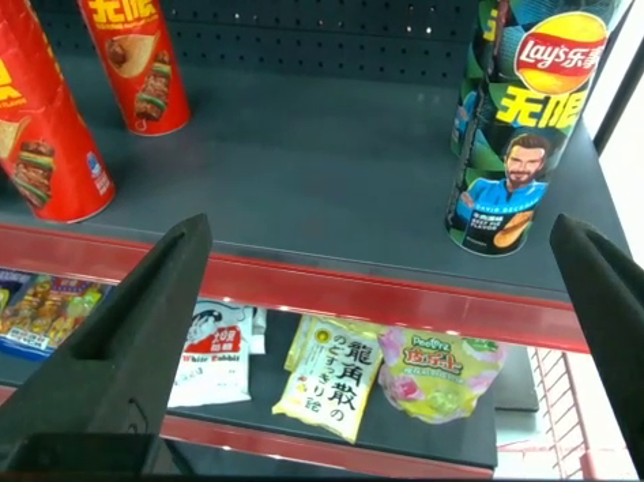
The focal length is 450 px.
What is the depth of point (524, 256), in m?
0.349
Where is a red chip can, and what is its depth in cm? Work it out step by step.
Pixel: (125, 25)
Edge pixels: (107, 73), (172, 48)
Span in the image = sqrt((172 - 107)^2 + (73 - 48)^2) = 70 px
True span ≈ 6.3 cm
Depth = focal length * true span / span in the image = 450 * 6.3 / 70 = 40.5 cm
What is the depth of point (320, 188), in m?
0.406
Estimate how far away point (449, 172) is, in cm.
42.4
